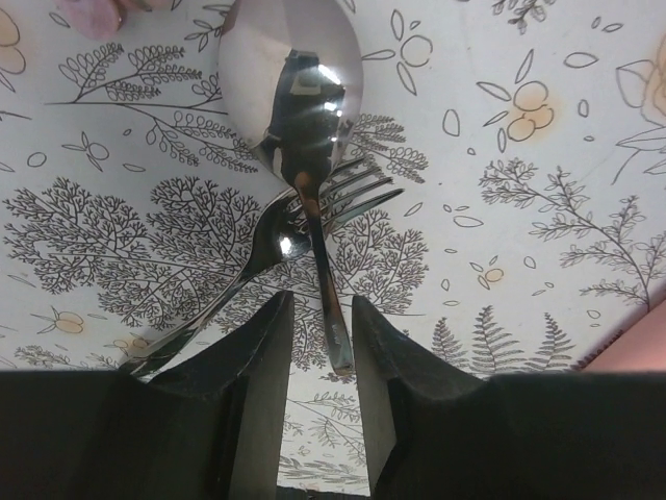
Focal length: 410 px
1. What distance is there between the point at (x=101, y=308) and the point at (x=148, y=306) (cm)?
2.0 cm
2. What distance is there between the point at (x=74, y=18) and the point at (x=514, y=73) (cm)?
11.2 cm
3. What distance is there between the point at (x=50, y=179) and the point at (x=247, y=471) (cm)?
11.4 cm
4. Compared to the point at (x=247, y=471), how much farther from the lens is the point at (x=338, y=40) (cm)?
3.3 cm
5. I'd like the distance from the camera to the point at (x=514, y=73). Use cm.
11.2 cm
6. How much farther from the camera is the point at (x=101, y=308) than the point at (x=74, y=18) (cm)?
7.7 cm
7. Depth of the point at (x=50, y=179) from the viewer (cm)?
13.0 cm
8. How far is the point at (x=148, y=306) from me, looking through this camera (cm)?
17.1 cm
